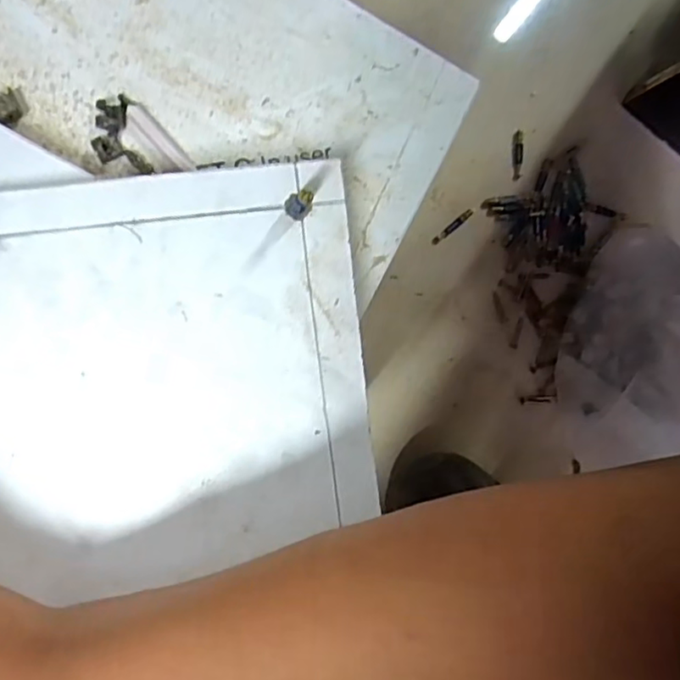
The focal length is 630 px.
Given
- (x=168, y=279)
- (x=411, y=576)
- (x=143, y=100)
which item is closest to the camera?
(x=411, y=576)

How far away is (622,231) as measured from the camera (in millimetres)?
556

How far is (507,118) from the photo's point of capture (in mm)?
541

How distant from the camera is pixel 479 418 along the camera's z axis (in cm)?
55.7

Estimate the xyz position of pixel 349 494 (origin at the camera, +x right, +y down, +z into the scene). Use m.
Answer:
(0.004, 0.071, 0.288)

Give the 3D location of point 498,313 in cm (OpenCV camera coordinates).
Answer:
(14.1, -2.4, 55.6)

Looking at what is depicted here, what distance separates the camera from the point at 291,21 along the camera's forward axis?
0.306 m

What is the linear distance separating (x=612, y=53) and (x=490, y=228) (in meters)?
0.187

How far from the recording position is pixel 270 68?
30.6 centimetres

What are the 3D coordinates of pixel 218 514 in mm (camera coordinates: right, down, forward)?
(-54, 78, 280)

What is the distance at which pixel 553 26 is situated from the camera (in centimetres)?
52.4

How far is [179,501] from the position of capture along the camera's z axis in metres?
0.277

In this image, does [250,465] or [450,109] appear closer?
[250,465]

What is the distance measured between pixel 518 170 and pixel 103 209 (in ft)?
1.288

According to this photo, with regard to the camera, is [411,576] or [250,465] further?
[250,465]

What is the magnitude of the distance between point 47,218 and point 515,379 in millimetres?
416

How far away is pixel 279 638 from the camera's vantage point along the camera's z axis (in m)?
0.196

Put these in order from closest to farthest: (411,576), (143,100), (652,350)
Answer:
(411,576) → (143,100) → (652,350)

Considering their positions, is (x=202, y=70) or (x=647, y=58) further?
(x=647, y=58)

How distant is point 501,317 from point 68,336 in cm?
38.9

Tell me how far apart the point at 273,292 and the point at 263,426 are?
0.060 m

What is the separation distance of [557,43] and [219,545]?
0.486 meters

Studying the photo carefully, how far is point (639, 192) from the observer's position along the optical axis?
558mm
